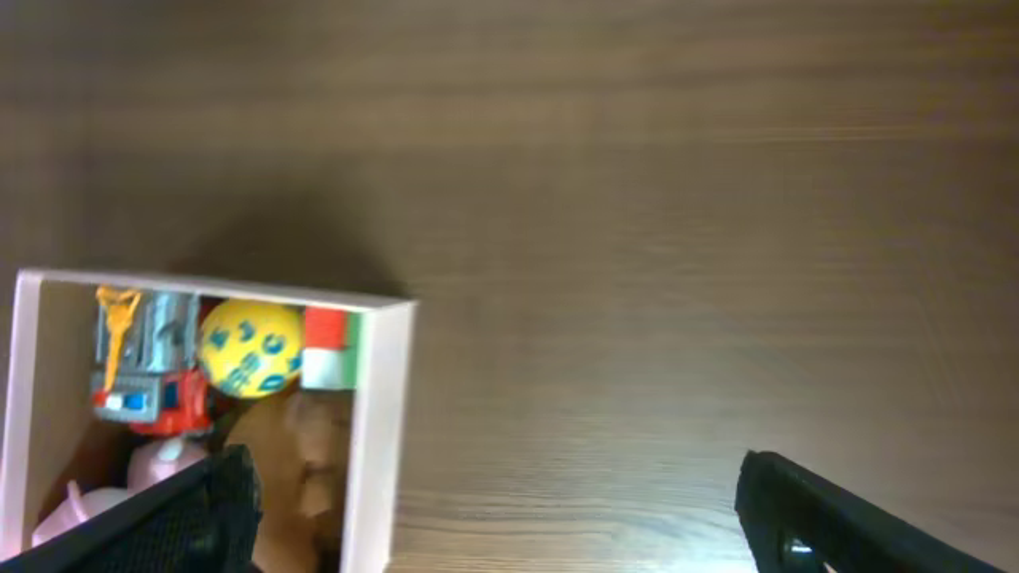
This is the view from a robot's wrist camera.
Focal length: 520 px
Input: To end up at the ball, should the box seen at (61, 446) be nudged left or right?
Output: right
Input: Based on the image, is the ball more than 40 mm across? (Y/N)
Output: Y
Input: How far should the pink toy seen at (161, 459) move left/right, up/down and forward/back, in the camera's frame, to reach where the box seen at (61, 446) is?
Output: left 43 mm / up 15 mm / back 22 mm
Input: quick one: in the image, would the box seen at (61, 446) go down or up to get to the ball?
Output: up
